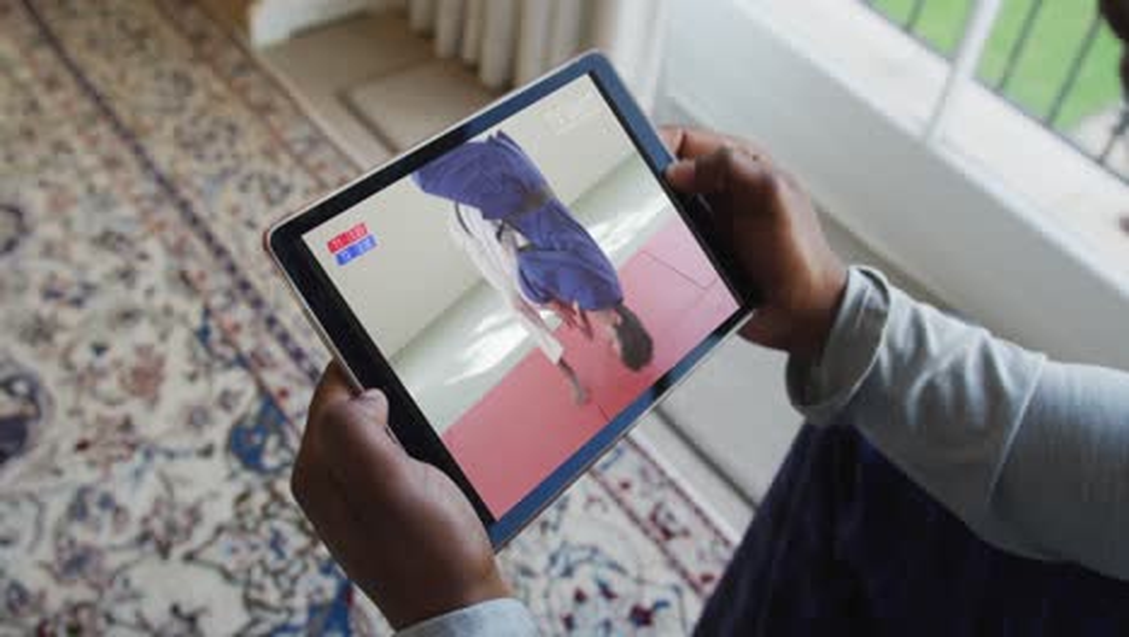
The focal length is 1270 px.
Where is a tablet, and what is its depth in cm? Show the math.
Position in the image: (517, 285)
Edges: (358, 382), (667, 189)
Apparent span = sqrt((667 - 358)^2 + (382 - 189)^2) = 364 px
Physical span ≈ 18.9 cm
Depth = focal length * physical span / apparent span = 1270 * 18.9 / 364 = 65.9 cm
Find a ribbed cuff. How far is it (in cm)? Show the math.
Position in the image: (843, 351)
Edges: (806, 418), (881, 273)
Apparent span = sqrt((881 - 806)^2 + (418 - 273)^2) = 163 px
Physical span ≈ 8.8 cm
Depth = focal length * physical span / apparent span = 1270 * 8.8 / 163 = 68.6 cm
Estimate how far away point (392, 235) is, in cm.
63.1
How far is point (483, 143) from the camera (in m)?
0.658
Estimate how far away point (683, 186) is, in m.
0.718
